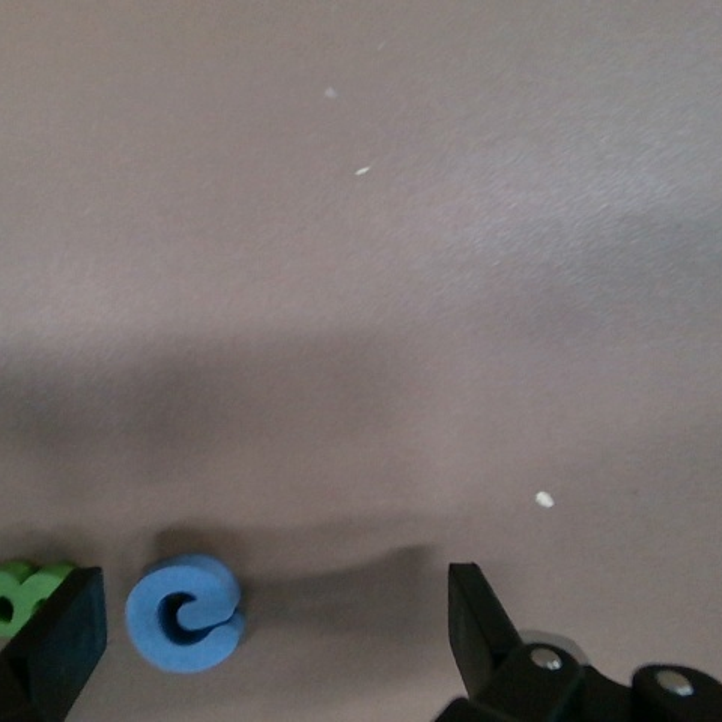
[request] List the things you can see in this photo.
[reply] A blue curled foam-like piece, part of a green piece, black gripper jaws and a few small white specks on a greyish-brown surface.
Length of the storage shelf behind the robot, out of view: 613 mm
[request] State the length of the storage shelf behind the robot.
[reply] 613 mm
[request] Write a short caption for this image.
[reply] Coloured shapes near a gripper
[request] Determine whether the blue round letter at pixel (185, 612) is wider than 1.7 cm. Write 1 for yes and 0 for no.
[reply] 1
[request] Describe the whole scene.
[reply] A plain greyish-brown surface fills most of the view, with soft shadows, a bright sheen at the upper right and a few white specks. Along the bottom, a blue curled piece sits between two black gripper jaws, and a green piece is partly hidden behind the left jaw.
